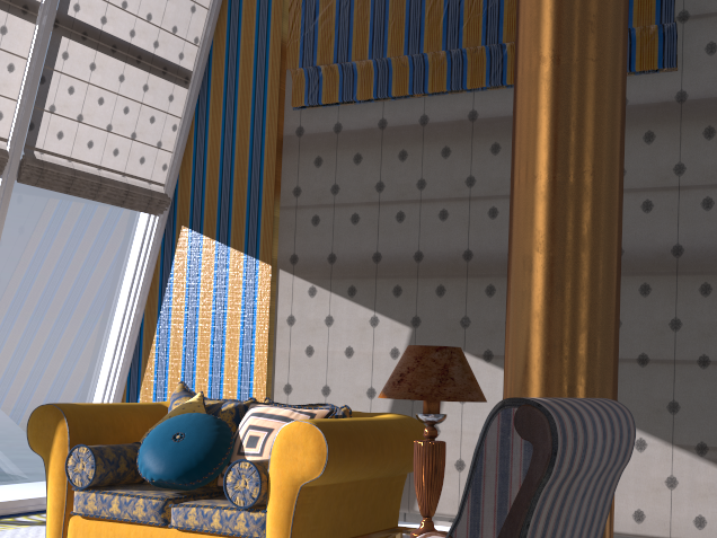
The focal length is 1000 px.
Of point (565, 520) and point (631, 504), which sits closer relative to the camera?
point (565, 520)

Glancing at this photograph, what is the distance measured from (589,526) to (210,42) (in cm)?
560

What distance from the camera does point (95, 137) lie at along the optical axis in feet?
22.5

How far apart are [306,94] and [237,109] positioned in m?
0.61

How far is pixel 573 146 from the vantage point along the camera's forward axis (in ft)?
13.8

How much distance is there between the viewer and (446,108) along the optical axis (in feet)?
21.5

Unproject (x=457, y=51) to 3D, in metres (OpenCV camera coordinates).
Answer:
(0.63, -1.39, 6.46)

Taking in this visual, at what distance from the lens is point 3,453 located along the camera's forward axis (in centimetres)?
2997

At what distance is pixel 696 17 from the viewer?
581 centimetres

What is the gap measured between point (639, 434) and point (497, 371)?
3.15 feet

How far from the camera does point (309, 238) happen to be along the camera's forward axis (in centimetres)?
697

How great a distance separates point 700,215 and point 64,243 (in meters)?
27.7

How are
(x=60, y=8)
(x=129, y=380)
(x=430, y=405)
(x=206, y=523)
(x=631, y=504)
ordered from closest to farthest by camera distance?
(x=430, y=405) → (x=206, y=523) → (x=631, y=504) → (x=60, y=8) → (x=129, y=380)

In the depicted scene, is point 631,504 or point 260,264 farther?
point 260,264

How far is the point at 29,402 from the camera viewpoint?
3041 cm

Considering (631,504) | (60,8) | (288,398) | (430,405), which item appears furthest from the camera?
(288,398)

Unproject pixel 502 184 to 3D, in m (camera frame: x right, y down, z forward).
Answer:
(0.91, -0.53, 6.30)

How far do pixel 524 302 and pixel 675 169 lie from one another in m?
2.03

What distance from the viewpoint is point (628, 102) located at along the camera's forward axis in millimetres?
5952

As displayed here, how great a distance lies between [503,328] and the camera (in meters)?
6.18

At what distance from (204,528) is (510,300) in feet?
5.60

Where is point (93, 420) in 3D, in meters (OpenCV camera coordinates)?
(-1.35, 0.77, 5.16)

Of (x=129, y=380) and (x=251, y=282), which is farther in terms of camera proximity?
(x=129, y=380)
